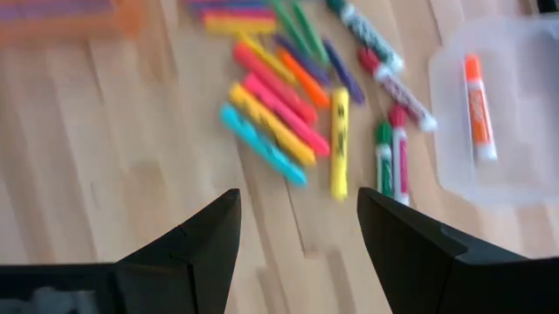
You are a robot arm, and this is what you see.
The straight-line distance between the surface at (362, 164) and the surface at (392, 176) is 3.5 cm.
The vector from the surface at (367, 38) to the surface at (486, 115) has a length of 16.5 cm.
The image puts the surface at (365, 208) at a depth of 10.3 cm.
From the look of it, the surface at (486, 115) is 32.5 cm from the camera.
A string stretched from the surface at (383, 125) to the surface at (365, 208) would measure 24.0 cm.
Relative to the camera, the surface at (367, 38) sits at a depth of 32.2 cm.
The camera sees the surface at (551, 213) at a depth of 34.2 cm.
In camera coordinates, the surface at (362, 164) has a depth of 33.1 cm.
